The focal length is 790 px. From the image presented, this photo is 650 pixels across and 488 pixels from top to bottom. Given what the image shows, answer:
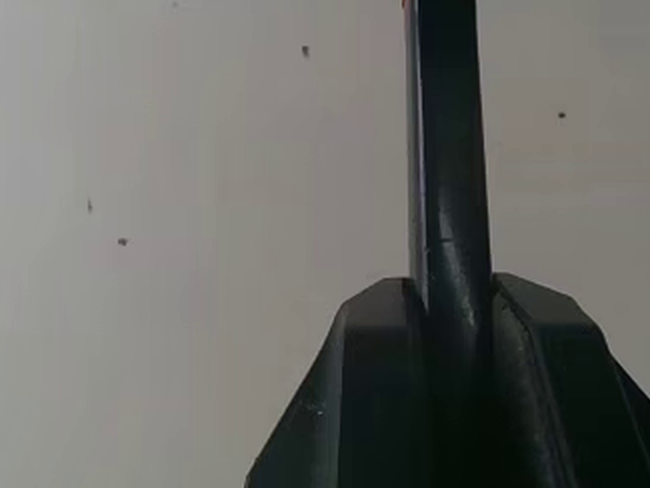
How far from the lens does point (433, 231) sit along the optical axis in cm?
9.2

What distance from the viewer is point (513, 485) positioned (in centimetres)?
7.3

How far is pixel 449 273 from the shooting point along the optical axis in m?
0.089

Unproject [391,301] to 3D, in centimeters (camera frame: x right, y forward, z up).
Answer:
(0.7, 8.3, -0.6)

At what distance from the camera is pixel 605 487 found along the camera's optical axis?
60 mm

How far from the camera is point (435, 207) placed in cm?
9.3

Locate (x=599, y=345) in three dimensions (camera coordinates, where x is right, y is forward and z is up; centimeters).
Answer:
(2.5, 7.2, -0.9)

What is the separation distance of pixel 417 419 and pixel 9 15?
0.318 m

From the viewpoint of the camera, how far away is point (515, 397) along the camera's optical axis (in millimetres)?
75

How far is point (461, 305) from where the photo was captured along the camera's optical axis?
0.087 meters

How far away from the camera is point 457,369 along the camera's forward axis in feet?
0.275

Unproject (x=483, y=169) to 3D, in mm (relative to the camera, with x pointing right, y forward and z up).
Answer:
(19, 95, 9)

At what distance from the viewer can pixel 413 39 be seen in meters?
0.105
